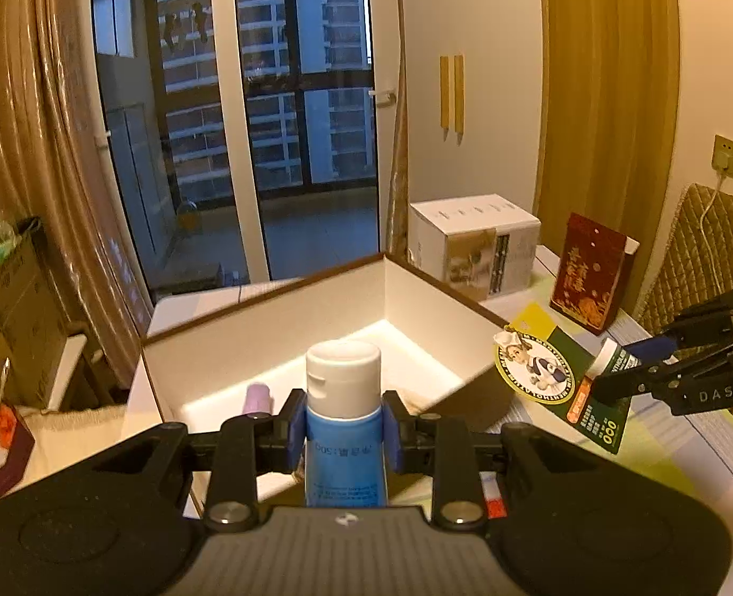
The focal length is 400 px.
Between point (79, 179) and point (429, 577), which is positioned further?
point (79, 179)

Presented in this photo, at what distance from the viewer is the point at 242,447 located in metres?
0.08

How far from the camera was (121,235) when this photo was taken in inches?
60.04

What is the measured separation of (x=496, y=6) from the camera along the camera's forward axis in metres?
0.68

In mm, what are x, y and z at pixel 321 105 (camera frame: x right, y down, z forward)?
(-190, -853, 1604)

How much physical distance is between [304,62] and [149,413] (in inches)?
60.56

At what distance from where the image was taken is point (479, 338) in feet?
1.46

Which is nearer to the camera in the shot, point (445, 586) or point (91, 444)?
point (445, 586)

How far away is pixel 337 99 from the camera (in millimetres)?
1607

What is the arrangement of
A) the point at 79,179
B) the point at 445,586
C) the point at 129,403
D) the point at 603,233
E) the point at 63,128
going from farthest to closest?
1. the point at 79,179
2. the point at 63,128
3. the point at 603,233
4. the point at 129,403
5. the point at 445,586

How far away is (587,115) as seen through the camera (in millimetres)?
686

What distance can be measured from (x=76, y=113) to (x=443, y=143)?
1.34 m

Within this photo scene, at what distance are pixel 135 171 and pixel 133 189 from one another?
0.429 feet

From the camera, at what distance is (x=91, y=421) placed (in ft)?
2.43

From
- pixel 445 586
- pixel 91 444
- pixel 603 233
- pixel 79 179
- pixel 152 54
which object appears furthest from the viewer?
pixel 152 54

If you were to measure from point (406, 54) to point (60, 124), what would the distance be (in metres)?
1.28

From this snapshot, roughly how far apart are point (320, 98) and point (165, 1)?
87.3 centimetres

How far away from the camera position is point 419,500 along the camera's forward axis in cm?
35.5

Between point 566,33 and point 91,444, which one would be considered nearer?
point 566,33

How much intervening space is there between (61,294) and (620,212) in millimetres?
1925

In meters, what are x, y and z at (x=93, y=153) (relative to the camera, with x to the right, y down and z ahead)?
(-1.063, -0.573, 1.210)

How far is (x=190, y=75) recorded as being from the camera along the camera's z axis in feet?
4.79

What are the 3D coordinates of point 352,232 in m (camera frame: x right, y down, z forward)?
(-0.073, -0.349, 2.099)
